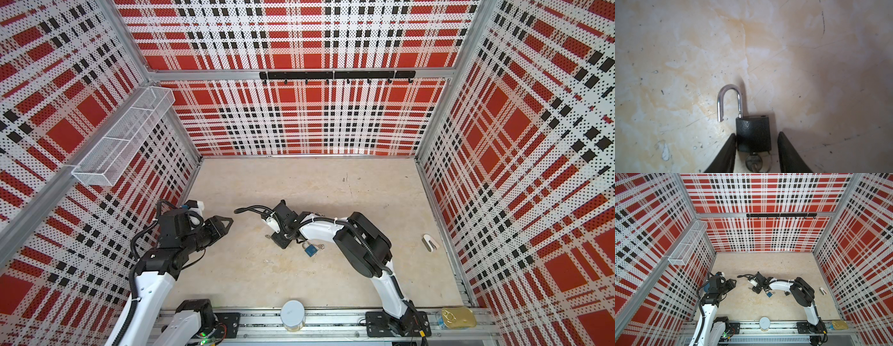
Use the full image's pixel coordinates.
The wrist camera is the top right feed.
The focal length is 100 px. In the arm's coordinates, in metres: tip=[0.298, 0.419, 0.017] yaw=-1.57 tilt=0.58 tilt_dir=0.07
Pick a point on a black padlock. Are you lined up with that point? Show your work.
Black padlock: pixel (753, 133)
Spot straight below the gripper: (754, 139)
Error right in the picture ≈ -0.001 m
Error up in the picture ≈ 0.008 m
Picture right, in the arm's axes = (cos(yaw), sin(yaw)) = (cos(-1.57), sin(-1.57)) = (0.001, -1.000)
Picture up, in the arm's axes = (-sin(yaw), cos(yaw)) = (1.000, 0.001)
Move = error right × picture right + error up × picture up = -0.001 × (0.001, -1.000) + 0.008 × (1.000, 0.001) = (0.008, 0.001) m
New position = tip + move = (0.298, 0.419) + (0.008, 0.001) = (0.306, 0.420) m
Distance to move = √(0.008² + 0.001²) = 0.008 m
Lined up (within 0.02 m)? 0.008 < 0.02, so yes
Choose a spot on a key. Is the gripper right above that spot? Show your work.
Key: pixel (752, 162)
Spot straight below the gripper: (754, 139)
Error right in the picture ≈ -0.002 m
Error up in the picture ≈ -0.020 m
Picture right, in the arm's axes = (cos(yaw), sin(yaw)) = (cos(-1.57), sin(-1.57)) = (0.001, -1.000)
Picture up, in the arm's axes = (-sin(yaw), cos(yaw)) = (1.000, 0.001)
Move = error right × picture right + error up × picture up = -0.002 × (0.001, -1.000) + (-0.020) × (1.000, 0.001) = (-0.020, 0.002) m
New position = tip + move = (0.298, 0.419) + (-0.020, 0.002) = (0.278, 0.421) m
Distance to move = √((-0.020)² + 0.002²) = 0.02010 m
Lined up (within 0.02 m)? 0.02010 ≥ 0.02, so no
